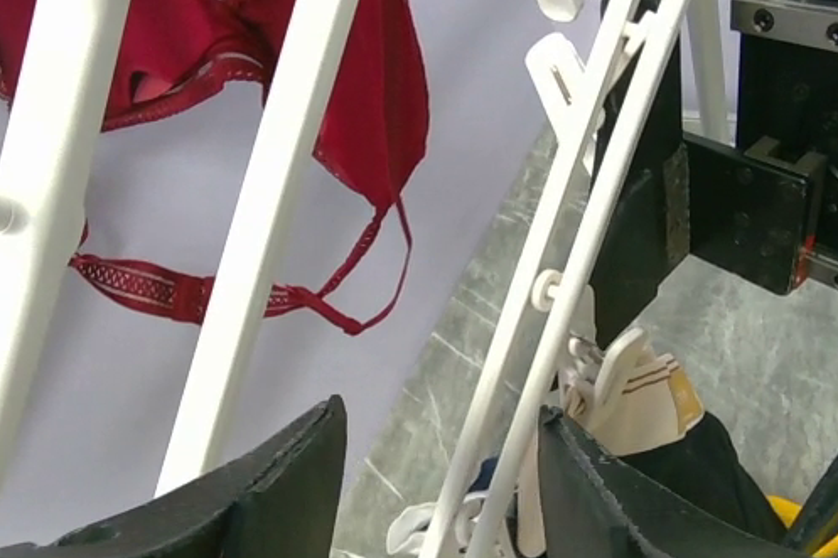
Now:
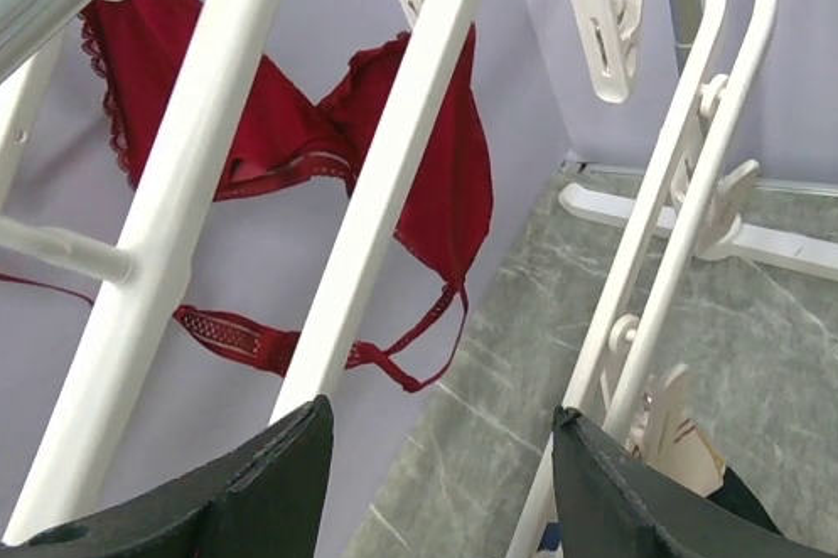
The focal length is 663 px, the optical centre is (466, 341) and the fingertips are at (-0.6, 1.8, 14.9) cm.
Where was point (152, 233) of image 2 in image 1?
[34, 175]
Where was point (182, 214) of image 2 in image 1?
[67, 151]
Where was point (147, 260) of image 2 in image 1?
[31, 206]
